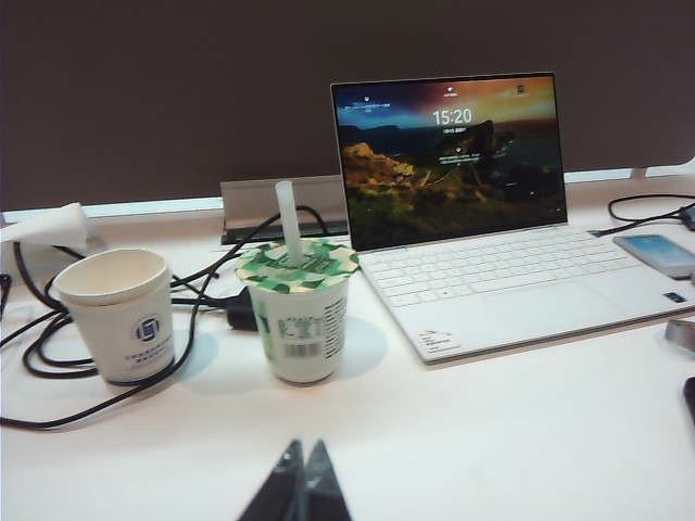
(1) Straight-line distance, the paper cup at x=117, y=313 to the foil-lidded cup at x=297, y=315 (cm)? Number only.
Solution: 12.3
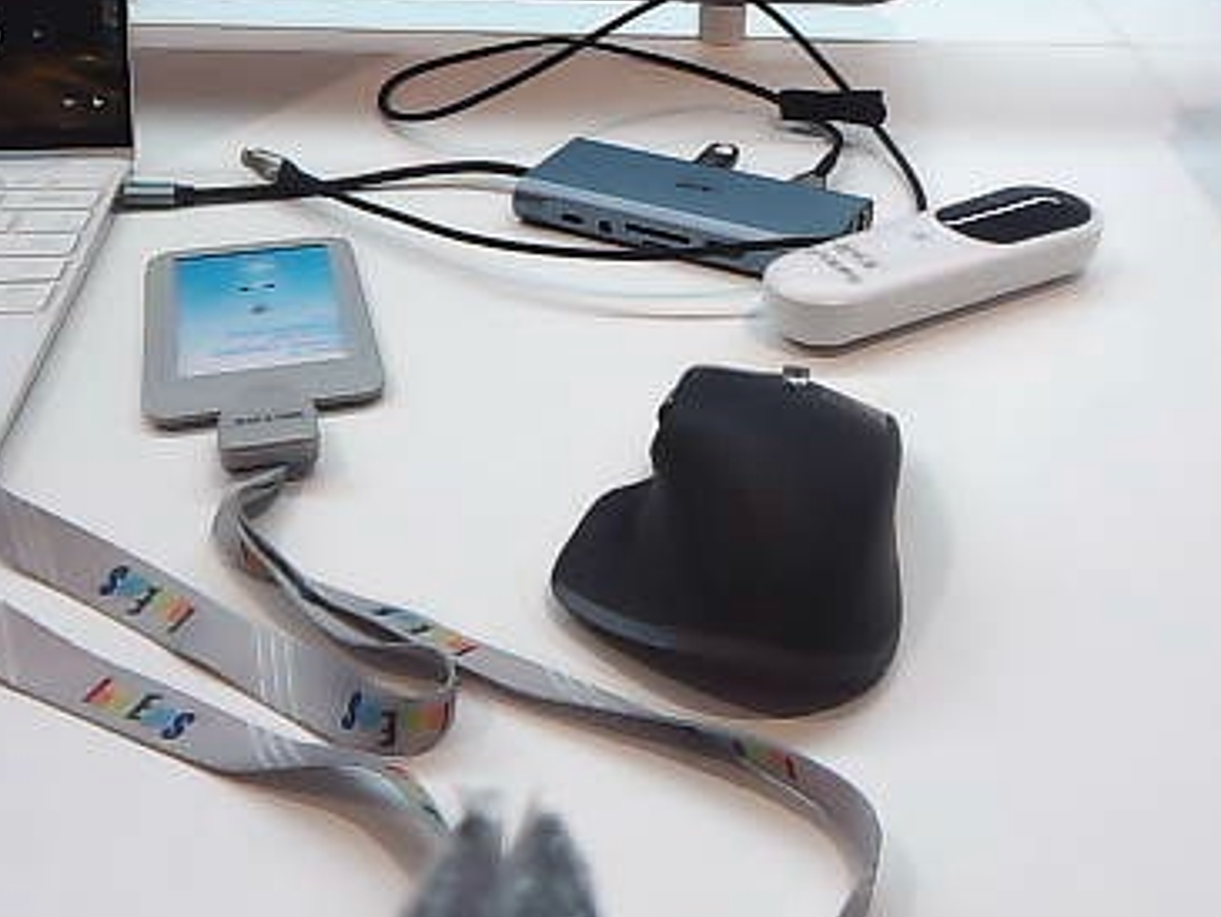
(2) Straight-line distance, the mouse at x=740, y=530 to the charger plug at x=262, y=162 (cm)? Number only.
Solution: 30.7
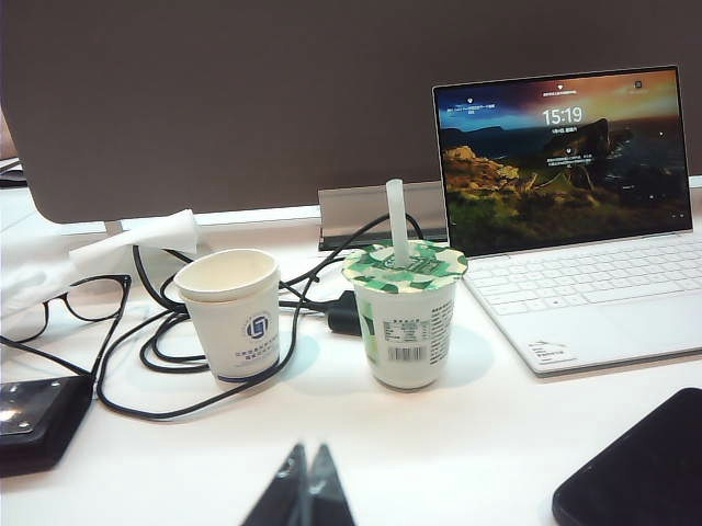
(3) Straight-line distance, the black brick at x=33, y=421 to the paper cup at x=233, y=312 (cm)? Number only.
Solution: 15.0
